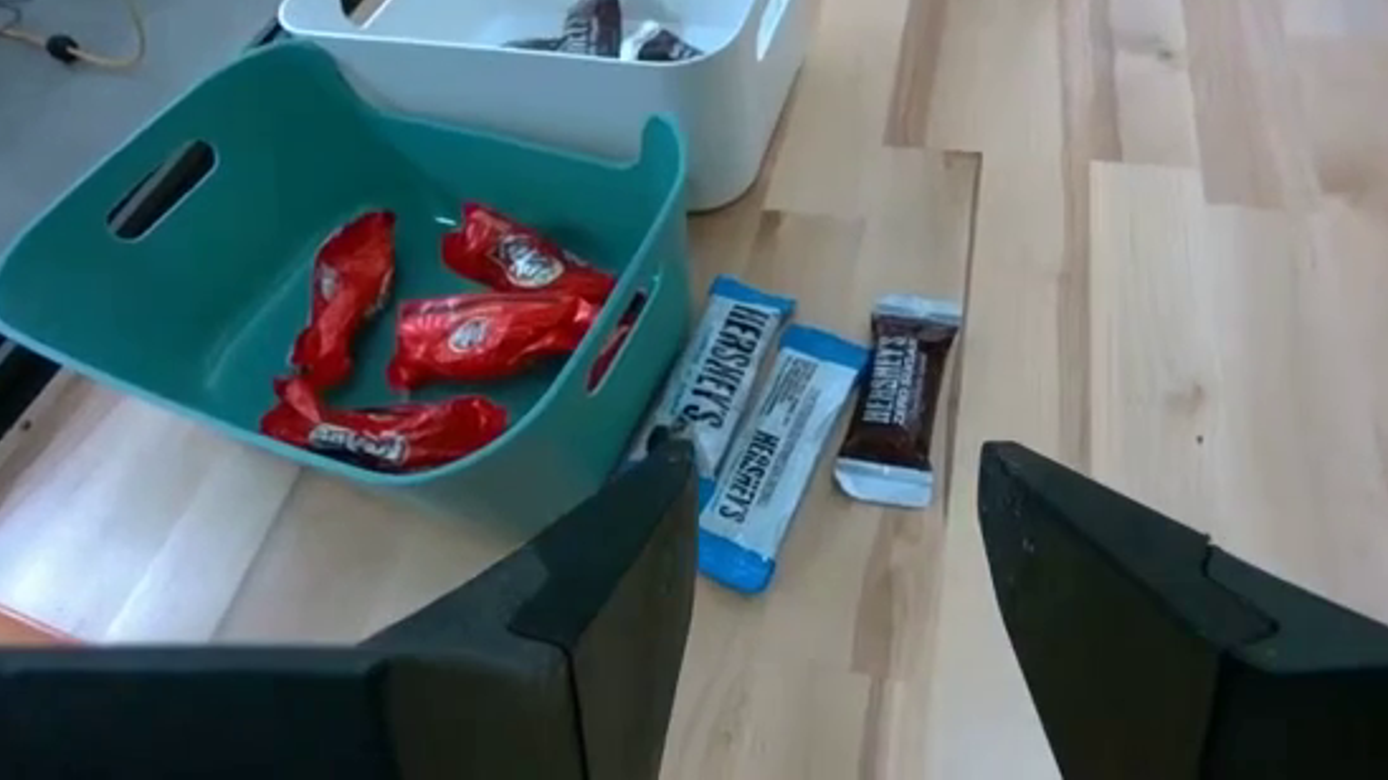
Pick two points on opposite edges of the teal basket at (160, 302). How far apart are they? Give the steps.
Real span ≈ 21.2 cm
Edges: (80, 183), (678, 349)
Span in the image = √((678 − 80)² + (349 − 183)²) = 621 px
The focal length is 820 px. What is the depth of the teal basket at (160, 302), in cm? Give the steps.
Distance from the camera = focal length × real span ÷ span in the image = 820 × 21.2 ÷ 621 = 28.0 cm
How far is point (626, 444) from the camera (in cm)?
27.7
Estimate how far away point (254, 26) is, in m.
2.055
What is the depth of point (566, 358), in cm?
29.8
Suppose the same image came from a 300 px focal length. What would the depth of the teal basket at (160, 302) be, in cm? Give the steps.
Distance from the camera = focal length × real span ÷ span in the image = 300 × 21.2 ÷ 621 = 10.2 cm
